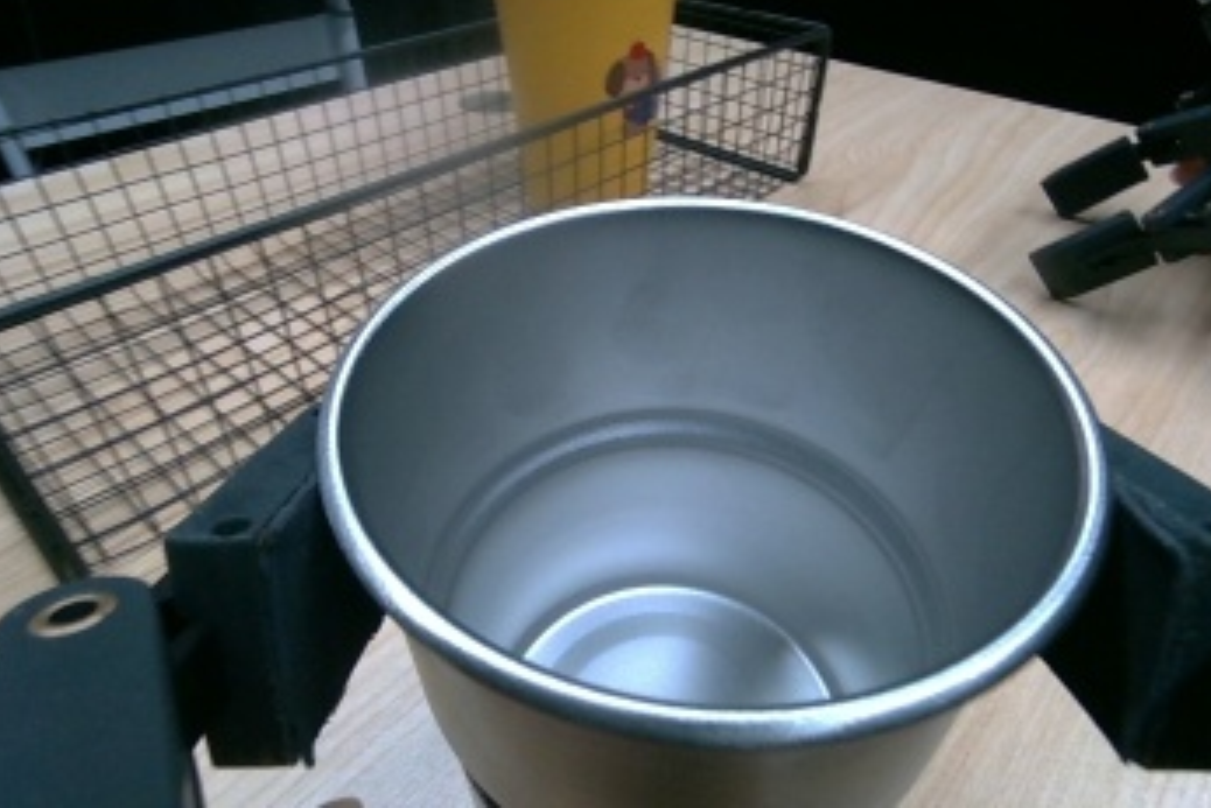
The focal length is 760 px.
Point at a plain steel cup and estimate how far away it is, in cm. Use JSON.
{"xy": [715, 459], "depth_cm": 11.7}
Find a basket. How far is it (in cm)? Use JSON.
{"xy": [260, 187], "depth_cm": 39.8}
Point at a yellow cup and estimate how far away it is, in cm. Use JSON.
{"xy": [586, 15], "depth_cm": 29.6}
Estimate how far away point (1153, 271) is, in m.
0.340
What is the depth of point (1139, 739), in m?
0.067
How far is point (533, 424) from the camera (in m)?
0.103
